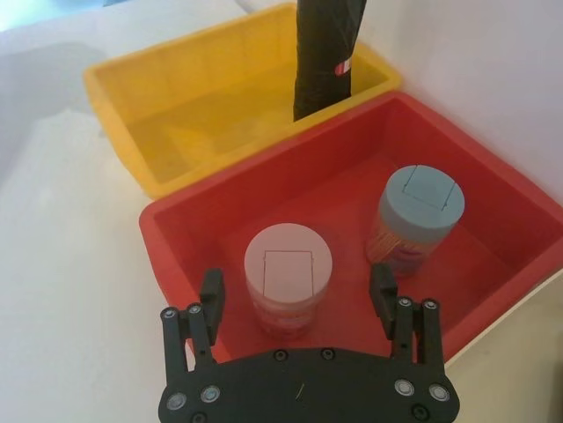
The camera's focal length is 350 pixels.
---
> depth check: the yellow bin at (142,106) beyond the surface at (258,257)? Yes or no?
yes
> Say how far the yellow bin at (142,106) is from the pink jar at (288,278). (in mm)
275 millimeters
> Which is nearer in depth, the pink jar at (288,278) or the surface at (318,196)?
the pink jar at (288,278)
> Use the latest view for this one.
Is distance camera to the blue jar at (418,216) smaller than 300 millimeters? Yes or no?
yes
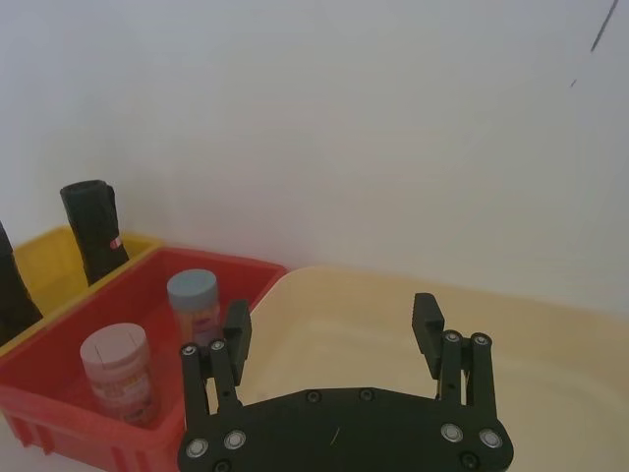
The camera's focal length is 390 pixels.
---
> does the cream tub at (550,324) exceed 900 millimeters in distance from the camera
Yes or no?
no
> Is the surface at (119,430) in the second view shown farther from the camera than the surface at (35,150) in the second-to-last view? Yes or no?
no
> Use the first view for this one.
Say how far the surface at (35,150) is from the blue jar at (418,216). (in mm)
373 millimeters
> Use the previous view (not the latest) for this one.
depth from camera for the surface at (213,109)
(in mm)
383 millimeters
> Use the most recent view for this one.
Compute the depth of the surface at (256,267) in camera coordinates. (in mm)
450 millimeters
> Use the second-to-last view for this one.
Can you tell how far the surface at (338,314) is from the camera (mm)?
258 millimeters
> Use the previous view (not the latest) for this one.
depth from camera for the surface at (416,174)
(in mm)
223 millimeters
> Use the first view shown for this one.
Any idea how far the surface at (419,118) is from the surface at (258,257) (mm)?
184 millimeters
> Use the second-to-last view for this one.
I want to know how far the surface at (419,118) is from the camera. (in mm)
282 millimeters
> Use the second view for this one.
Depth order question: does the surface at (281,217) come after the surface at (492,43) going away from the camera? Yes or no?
yes
